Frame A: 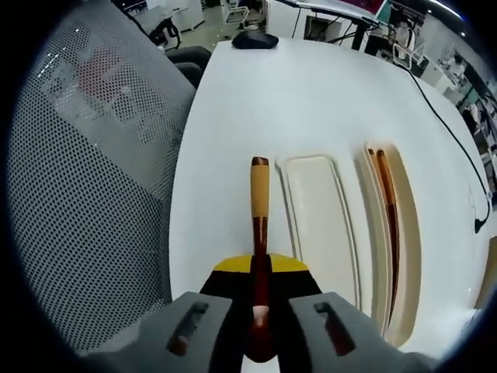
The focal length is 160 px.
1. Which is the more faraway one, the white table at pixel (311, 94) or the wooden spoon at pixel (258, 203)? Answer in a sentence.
Comparing the wooden spoon at pixel (258, 203) and the white table at pixel (311, 94), the more distant object is the white table.
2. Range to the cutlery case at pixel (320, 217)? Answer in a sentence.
The cutlery case at pixel (320, 217) is at a depth of 0.132 m.
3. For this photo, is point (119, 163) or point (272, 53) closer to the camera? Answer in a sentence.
When point (119, 163) and point (272, 53) are compared by distance to the camera, the closer is point (119, 163).
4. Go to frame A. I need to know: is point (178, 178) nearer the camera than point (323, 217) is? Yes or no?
no
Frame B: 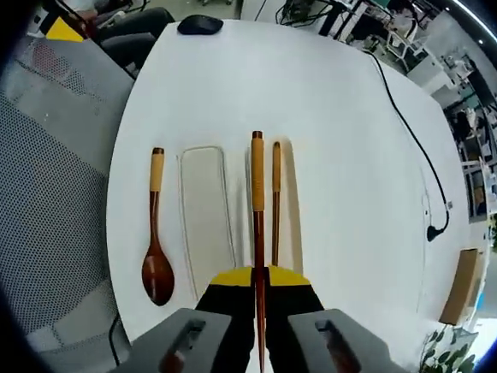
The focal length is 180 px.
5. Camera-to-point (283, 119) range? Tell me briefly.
The distance from the camera to point (283, 119) is 0.242 m.
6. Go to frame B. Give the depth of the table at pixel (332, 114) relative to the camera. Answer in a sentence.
The table at pixel (332, 114) appears at a camera distance of 0.261 m.
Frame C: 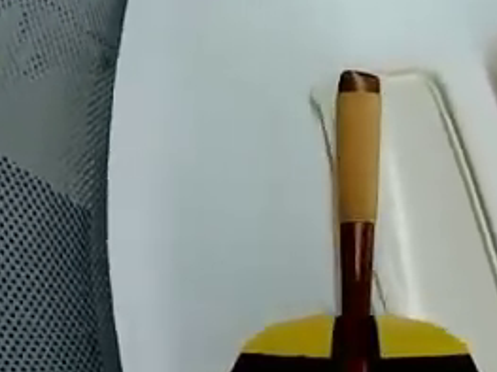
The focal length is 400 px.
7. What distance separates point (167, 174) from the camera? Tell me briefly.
Point (167, 174) has a depth from the camera of 0.180 m.
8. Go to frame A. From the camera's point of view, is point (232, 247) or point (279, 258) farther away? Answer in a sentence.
Of the two, point (279, 258) and point (232, 247), the farther is point (232, 247).
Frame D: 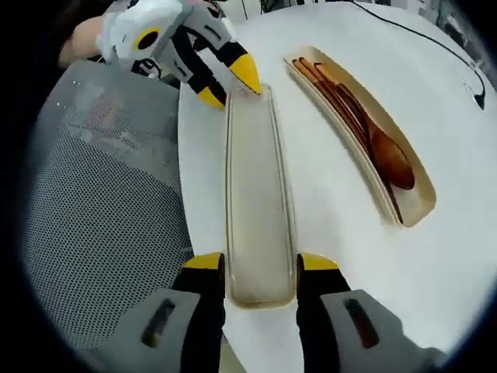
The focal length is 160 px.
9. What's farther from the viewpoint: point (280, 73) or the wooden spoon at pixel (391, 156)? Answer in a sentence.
When point (280, 73) and the wooden spoon at pixel (391, 156) are compared by camera distance, the farther is point (280, 73).
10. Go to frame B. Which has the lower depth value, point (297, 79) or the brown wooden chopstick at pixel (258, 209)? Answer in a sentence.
In the comparison between point (297, 79) and the brown wooden chopstick at pixel (258, 209), the closer to the camera is the brown wooden chopstick at pixel (258, 209).
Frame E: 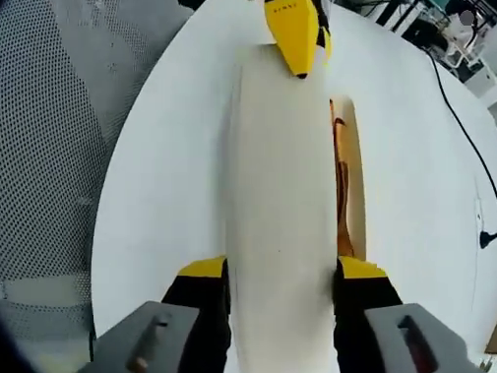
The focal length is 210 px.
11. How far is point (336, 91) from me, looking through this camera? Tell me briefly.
Point (336, 91) lies at roughly 0.227 m from the camera.
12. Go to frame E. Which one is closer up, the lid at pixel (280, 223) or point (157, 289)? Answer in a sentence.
Between the lid at pixel (280, 223) and point (157, 289), the one more in the foreground is the lid at pixel (280, 223).
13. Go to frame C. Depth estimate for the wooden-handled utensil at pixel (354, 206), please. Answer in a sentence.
The wooden-handled utensil at pixel (354, 206) sits 0.129 m from the camera.
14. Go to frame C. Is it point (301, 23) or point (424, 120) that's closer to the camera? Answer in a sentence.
Measured from the camera, the closer of point (301, 23) and point (424, 120) is point (424, 120).
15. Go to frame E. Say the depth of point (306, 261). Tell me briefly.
The scene depth at point (306, 261) is 0.094 m.
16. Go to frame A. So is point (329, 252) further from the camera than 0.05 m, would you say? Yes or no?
yes
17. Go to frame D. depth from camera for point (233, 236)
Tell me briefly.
Looking through the camera, point (233, 236) is about 0.123 m away.
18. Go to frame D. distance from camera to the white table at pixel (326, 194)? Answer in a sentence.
Relative to the camera, the white table at pixel (326, 194) sits at a depth of 0.133 m.
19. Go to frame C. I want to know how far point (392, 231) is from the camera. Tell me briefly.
In camera coordinates, point (392, 231) has a depth of 0.150 m.
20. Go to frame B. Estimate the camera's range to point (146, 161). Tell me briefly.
In camera coordinates, point (146, 161) has a depth of 0.202 m.
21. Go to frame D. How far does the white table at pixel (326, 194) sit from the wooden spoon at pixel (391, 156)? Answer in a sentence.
The real-world distance between the wooden spoon at pixel (391, 156) and the white table at pixel (326, 194) is approximately 0.070 m.
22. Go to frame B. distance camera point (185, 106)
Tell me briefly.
The photo places point (185, 106) at a depth of 0.226 m.
